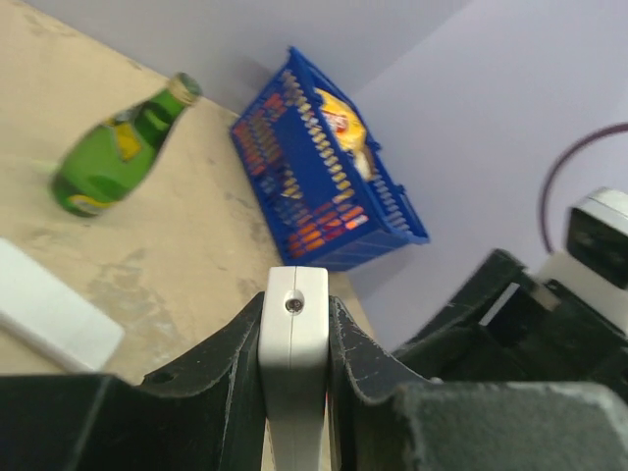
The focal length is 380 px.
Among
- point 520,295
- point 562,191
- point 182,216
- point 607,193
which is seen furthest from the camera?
point 562,191

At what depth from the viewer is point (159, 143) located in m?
0.360

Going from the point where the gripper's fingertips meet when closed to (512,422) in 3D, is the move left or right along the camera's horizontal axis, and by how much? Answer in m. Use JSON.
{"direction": "right", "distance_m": 0.024}

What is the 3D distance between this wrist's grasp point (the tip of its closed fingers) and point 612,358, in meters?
0.158

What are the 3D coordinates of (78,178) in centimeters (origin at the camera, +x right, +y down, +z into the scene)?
(-23.2, -5.8, 36.3)

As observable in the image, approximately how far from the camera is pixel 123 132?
34.1 centimetres

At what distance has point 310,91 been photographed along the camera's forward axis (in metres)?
0.651

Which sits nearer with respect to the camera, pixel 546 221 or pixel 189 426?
pixel 189 426

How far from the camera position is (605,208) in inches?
7.77

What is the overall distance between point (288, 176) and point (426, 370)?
1.623ft

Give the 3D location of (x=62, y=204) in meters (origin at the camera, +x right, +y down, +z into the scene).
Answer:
(-0.260, -0.034, 0.381)

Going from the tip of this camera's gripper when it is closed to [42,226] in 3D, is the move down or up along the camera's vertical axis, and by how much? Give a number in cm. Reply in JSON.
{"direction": "up", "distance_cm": 3.6}

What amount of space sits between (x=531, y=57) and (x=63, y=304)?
2.945 ft

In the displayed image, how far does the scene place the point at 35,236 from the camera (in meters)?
0.348

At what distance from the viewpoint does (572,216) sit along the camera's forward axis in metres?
0.211

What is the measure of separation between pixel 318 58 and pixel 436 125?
0.299m

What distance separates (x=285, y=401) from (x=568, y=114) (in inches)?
32.68

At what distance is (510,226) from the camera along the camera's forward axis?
2.487 feet

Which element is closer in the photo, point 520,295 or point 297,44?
point 520,295

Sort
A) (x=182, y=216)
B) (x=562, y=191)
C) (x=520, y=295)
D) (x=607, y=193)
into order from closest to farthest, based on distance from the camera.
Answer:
(x=607, y=193)
(x=520, y=295)
(x=182, y=216)
(x=562, y=191)

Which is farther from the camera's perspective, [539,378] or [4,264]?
[4,264]

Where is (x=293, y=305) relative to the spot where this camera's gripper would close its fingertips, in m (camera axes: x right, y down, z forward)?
(0.000, -0.004, -0.033)

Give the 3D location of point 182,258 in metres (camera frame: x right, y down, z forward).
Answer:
(-0.177, 0.025, 0.488)

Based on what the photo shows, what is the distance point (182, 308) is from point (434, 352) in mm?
316

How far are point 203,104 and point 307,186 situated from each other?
11.26 inches

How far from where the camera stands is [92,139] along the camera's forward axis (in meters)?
0.349

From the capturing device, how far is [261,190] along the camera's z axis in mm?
719
